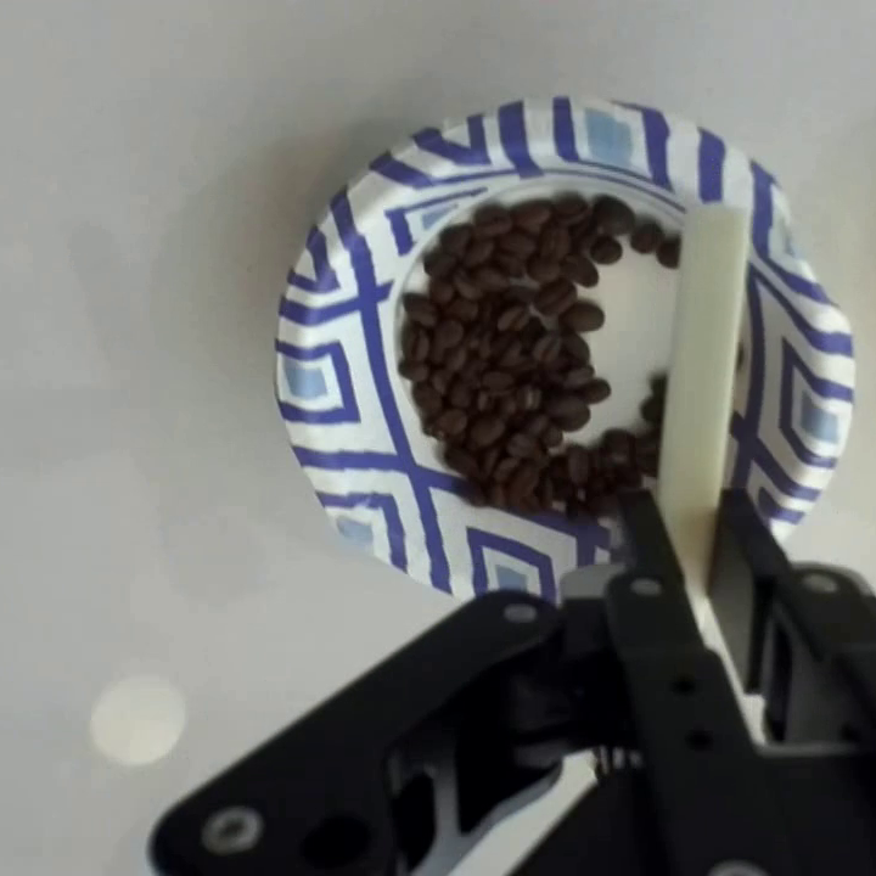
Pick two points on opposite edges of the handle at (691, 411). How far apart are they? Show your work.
Real size: about 1.1 cm
Edge pixels: (665, 409), (731, 416)
Apparent size = sqrt((731 - 665)^2 + (416 - 409)^2) = 66 px
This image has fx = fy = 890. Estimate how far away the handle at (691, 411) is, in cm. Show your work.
Distance from the camera = focal length * real size / apparent size = 890 * 1.1 / 66 = 14.8 cm
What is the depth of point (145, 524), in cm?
30.8
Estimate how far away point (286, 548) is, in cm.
30.9
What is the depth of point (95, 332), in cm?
27.1
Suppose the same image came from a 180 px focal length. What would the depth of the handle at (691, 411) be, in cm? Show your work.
Distance from the camera = focal length * real size / apparent size = 180 * 1.1 / 66 = 3.0 cm
